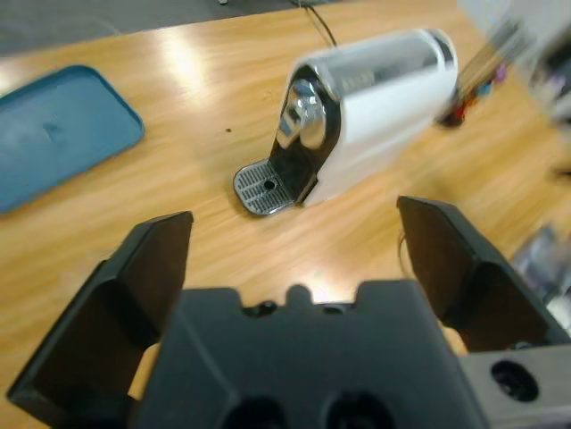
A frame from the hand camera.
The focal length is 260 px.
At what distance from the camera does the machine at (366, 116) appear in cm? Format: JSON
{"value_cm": 26.3}
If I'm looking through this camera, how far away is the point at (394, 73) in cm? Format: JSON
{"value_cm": 26.5}
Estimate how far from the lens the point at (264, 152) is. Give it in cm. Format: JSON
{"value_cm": 45.2}
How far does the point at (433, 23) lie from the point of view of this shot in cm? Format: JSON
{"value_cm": 72.7}
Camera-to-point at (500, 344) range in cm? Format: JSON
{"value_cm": 7.0}
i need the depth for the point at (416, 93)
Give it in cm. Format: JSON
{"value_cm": 28.3}
